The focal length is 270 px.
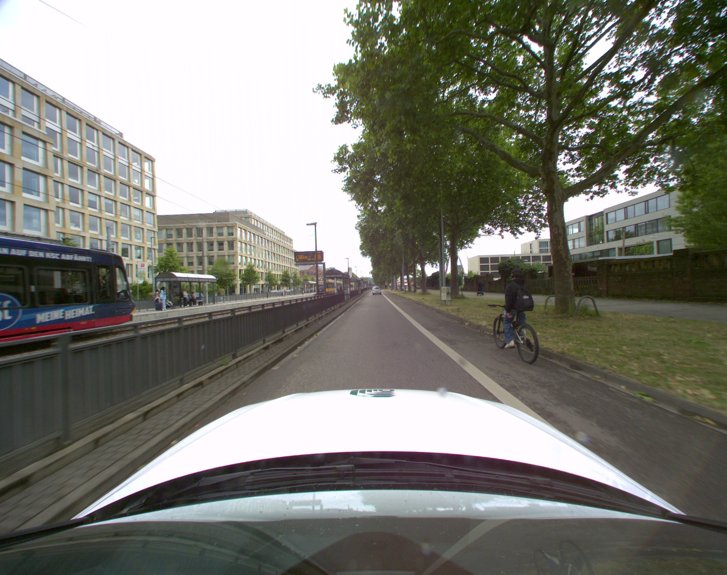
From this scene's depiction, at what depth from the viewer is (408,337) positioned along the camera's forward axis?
800 centimetres

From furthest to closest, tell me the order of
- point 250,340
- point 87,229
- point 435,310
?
point 87,229
point 435,310
point 250,340

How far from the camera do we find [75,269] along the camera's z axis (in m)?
9.59

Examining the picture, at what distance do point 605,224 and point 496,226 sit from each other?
50.8m

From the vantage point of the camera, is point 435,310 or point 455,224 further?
point 455,224

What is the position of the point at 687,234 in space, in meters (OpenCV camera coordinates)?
(25.07, -3.99, 21.38)

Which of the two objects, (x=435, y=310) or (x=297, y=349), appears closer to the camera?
(x=297, y=349)

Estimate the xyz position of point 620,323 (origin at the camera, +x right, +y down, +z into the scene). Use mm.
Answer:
(7410, 1087, 8013)

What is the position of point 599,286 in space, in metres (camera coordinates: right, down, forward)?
(15.83, 0.04, 18.64)

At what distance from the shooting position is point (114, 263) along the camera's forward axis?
36.8ft

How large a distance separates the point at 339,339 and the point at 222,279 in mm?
50890

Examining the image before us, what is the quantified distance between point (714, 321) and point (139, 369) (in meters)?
12.9

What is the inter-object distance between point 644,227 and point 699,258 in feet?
177

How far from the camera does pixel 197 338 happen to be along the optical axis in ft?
13.7

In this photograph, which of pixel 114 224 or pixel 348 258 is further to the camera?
pixel 114 224

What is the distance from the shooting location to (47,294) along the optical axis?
10.7m

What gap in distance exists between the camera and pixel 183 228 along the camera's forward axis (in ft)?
234

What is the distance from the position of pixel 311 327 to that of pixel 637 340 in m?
9.05

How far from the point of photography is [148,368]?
3.23 meters

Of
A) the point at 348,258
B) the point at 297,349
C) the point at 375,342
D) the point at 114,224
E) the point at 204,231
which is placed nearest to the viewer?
the point at 297,349

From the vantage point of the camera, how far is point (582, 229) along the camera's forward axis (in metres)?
64.6

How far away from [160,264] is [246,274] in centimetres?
2593

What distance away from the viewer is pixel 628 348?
540cm
